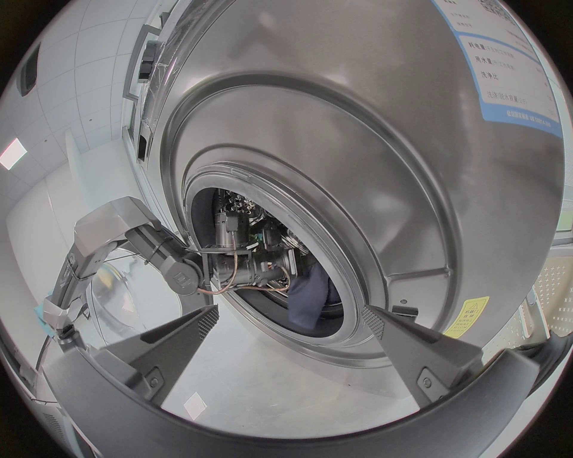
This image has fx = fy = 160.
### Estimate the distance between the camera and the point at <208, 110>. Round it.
around 10 centimeters

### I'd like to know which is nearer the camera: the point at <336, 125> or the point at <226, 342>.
the point at <336, 125>

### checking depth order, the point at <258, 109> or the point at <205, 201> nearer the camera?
the point at <258, 109>

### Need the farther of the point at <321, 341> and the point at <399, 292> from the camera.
the point at <321, 341>

